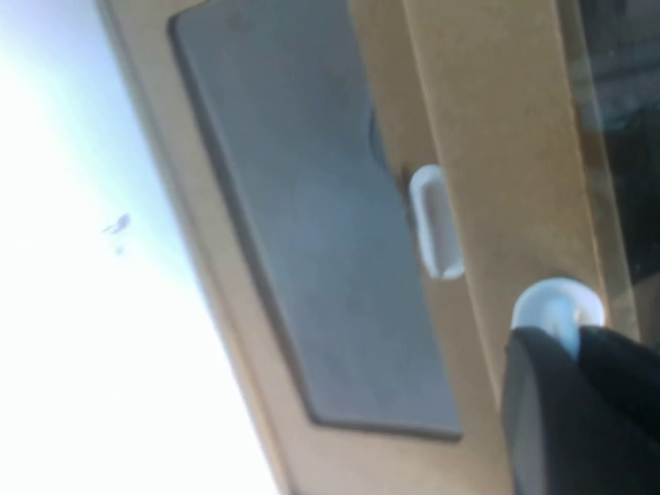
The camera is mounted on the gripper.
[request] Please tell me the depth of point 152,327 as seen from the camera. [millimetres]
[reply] Roughly 267 mm.
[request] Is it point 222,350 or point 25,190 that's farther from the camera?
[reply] Point 222,350 lies farther out.
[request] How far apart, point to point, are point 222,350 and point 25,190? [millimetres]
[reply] Around 115 mm, point to point.
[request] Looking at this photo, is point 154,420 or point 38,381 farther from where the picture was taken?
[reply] Point 154,420, I'd say.
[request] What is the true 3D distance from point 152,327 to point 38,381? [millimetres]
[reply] roughly 53 mm
